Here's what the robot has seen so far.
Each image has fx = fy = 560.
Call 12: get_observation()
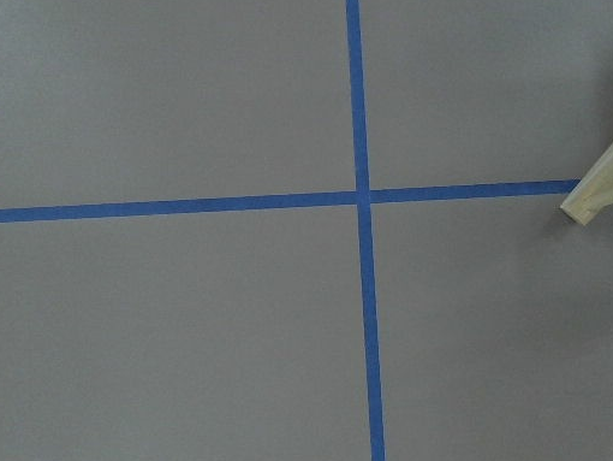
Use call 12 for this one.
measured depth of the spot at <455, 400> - 16.0 inches
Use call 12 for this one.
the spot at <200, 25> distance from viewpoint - 17.0 inches
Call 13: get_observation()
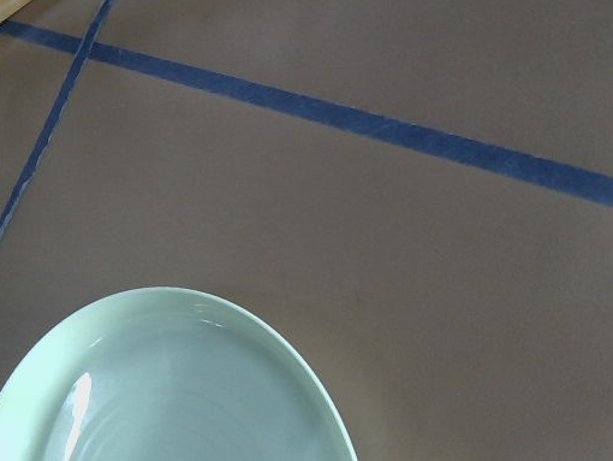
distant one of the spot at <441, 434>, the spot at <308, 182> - The spot at <308, 182>
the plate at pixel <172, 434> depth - 9.0 inches
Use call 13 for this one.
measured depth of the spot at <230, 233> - 9.7 inches
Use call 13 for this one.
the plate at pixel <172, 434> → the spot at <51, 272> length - 4.3 inches
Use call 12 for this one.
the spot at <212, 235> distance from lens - 16.4 inches
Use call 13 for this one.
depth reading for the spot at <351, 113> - 9.4 inches
